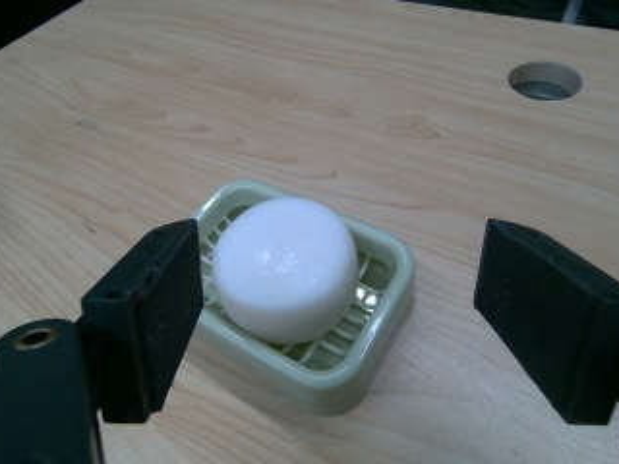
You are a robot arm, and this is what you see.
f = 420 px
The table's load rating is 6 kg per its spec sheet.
Range to the soap at pixel [283, 267]? Answer in a sentence.
The camera is 179 mm from the soap at pixel [283, 267].
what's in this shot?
A rounded white bar that looks like soap sits in a pale green slotted dish on a light wood-grain table, with dark gripper fingers on either side.
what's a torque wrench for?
It tightens a fastener to a set torque.
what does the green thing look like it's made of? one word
Plastic
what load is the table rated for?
6 kg
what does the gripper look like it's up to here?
Probably picking up the soap or its dish
